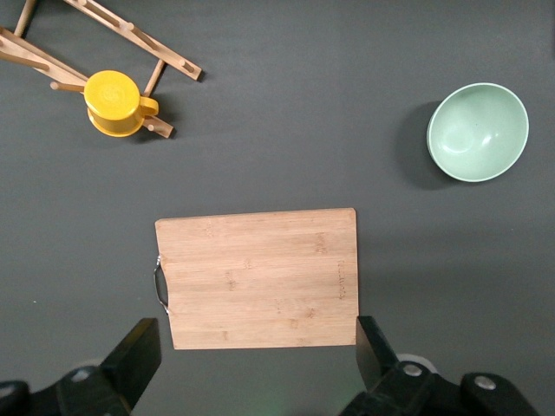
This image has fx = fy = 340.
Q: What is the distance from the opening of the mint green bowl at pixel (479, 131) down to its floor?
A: 50 mm.
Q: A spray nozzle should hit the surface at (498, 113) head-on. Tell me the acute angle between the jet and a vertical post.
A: 57 degrees.
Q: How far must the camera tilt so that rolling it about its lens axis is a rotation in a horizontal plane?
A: 10 degrees.
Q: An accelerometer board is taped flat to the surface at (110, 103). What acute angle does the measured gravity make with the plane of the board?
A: 62 degrees.
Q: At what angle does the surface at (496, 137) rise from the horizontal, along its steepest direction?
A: 53 degrees.
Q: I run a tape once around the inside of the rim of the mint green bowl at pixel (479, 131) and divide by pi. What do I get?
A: 123 mm.
